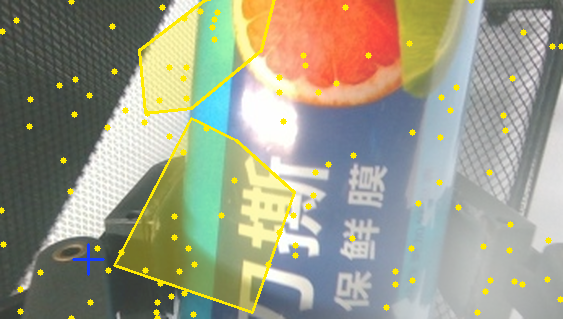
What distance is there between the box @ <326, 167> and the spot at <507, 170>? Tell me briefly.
I'd say 141 millimeters.

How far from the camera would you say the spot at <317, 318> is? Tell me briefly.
Around 59 millimeters.

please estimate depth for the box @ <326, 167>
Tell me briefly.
The box @ <326, 167> sits about 53 millimeters away.

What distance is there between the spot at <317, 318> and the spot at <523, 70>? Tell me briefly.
About 172 millimeters apart.

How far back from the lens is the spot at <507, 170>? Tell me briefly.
159 millimeters, roughly.

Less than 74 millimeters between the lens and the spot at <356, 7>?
yes

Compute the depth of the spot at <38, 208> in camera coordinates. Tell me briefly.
I'd say 267 millimeters.

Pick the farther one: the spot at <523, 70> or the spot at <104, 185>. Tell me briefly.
Probably the spot at <104, 185>.

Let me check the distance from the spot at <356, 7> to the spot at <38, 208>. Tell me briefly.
~302 millimeters

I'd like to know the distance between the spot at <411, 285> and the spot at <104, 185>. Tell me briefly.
Straight line: 266 millimeters.

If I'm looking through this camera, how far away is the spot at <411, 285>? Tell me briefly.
That's 63 millimeters.

